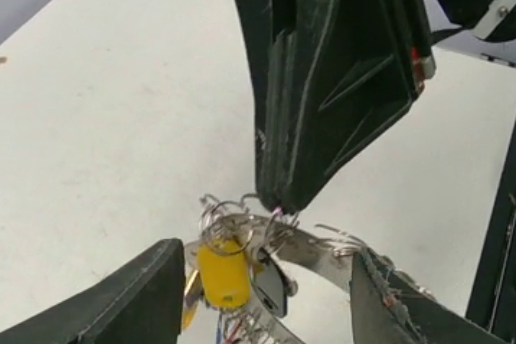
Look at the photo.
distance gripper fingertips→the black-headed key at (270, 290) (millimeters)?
73 mm
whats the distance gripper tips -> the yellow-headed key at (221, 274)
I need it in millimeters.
62 mm
